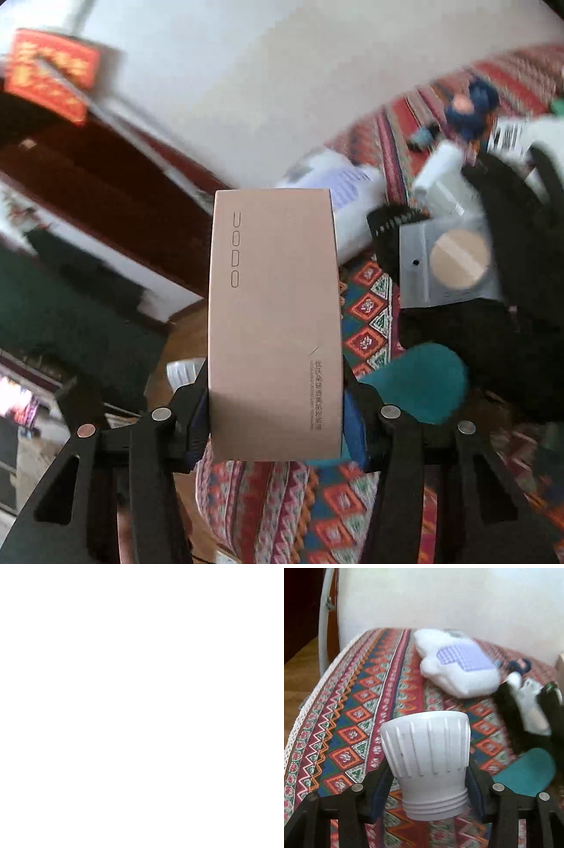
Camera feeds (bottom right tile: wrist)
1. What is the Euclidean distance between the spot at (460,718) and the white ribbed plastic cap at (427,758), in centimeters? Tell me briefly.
approx 3.5 centimetres
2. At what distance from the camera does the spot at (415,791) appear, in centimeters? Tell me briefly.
Around 7.9 centimetres.
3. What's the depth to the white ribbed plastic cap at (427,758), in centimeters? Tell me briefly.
Roughly 7.9 centimetres from the viewpoint.
